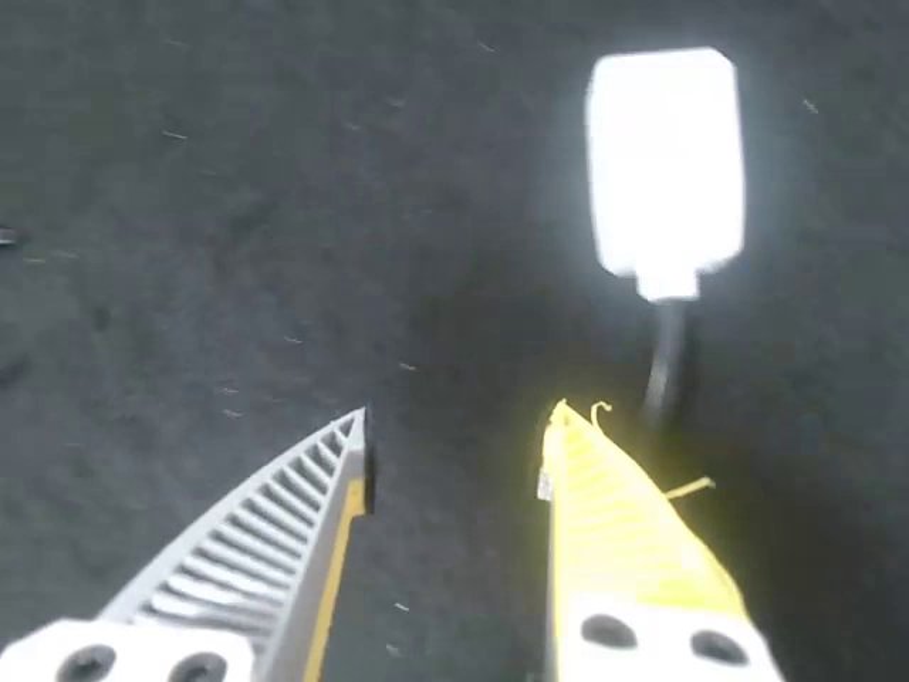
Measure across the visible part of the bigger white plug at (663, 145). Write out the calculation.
True span ~ 5.4 cm
Endpoints: (657, 53), (675, 298)
Span in the image = sqrt((675 - 657)**2 + (298 - 53)**2) = 246 px
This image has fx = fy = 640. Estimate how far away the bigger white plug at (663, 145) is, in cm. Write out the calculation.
Distance = focal length * true span / span in the image = 640 * 5.4 / 246 = 14.0 cm
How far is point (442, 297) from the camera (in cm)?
17.3
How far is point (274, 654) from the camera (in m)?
0.069
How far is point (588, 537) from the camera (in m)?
0.093
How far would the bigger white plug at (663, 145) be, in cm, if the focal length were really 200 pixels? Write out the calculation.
Distance = focal length * true span / span in the image = 200 * 5.4 / 246 = 4.4 cm
